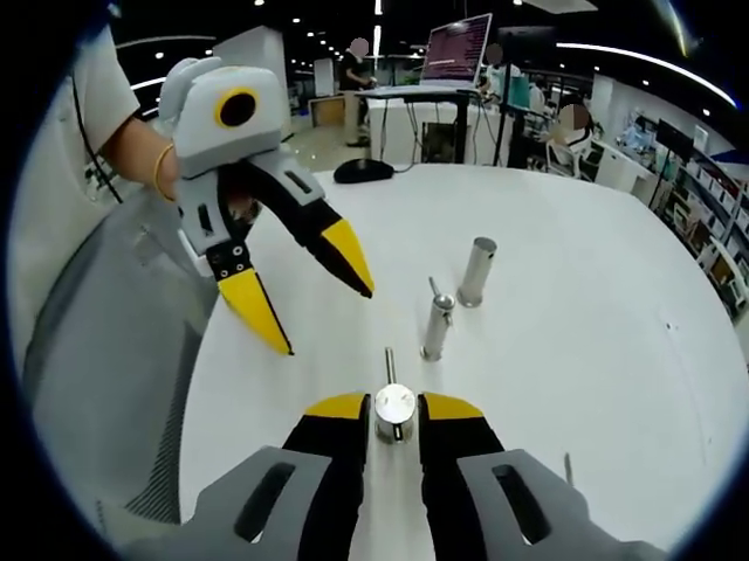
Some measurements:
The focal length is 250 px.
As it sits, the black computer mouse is 1.3 inches tall.
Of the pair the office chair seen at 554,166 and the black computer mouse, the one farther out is the office chair.
